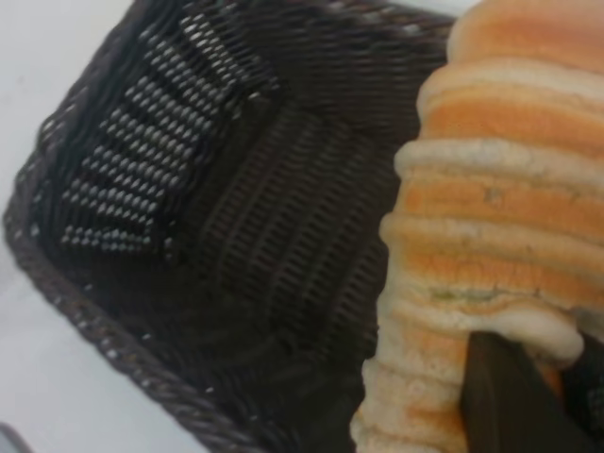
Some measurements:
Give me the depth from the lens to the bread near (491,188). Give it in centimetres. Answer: 11.8 centimetres
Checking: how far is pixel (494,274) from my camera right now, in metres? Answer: 0.116 metres
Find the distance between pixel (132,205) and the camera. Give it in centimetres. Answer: 36.7 centimetres
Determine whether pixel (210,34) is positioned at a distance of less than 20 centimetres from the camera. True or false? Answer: false
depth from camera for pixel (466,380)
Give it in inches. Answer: 4.6 inches
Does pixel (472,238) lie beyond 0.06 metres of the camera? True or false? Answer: true
